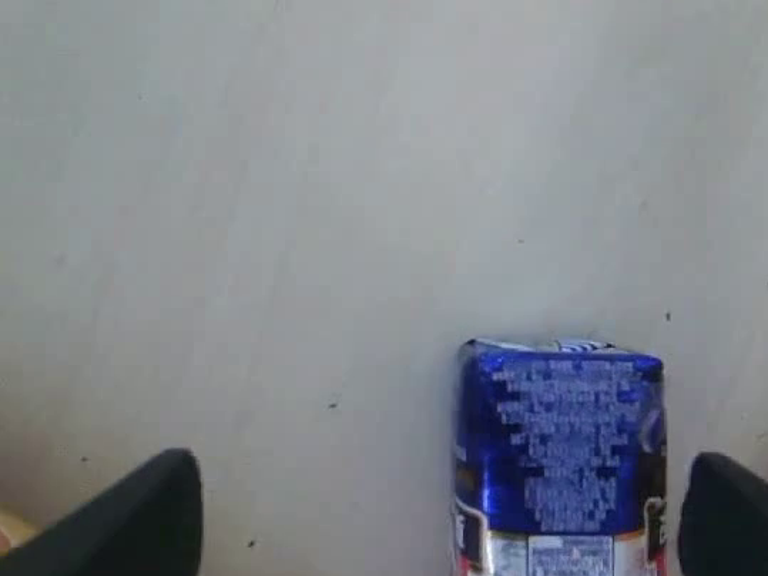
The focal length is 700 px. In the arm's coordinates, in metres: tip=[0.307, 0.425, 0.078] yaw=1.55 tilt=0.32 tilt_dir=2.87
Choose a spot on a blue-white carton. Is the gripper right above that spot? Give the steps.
Blue-white carton: at (563, 498)
Where the gripper would land: (425, 418)
Offset right in the image ≈ 0.024 m
Offset up in the image ≈ -0.005 m
Image right, in the arm's axes = (cos(yaw), sin(yaw)) = (cos(1.55), sin(1.55)) = (0.021, 1.000)
Image up, in the arm's axes = (-sin(yaw), cos(yaw)) = (-1.000, 0.021)
Move = offset right · image right + offset up · image up = 0.024 · (0.021, 1.000) + (-0.005) · (-1.000, 0.021) = (0.006, 0.024) m
New position = tip + move = (0.307, 0.425) + (0.006, 0.024) = (0.313, 0.449) m
Length of the move = √(0.006² + 0.024²) = 0.025 m
Lined up (within 0.02 m)? 0.025 ≥ 0.02, so no
